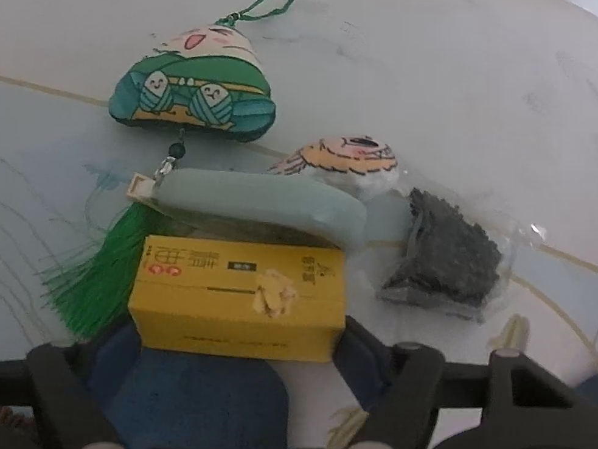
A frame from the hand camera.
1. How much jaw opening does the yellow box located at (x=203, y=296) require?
0.036 metres
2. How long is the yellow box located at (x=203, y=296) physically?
0.063 metres
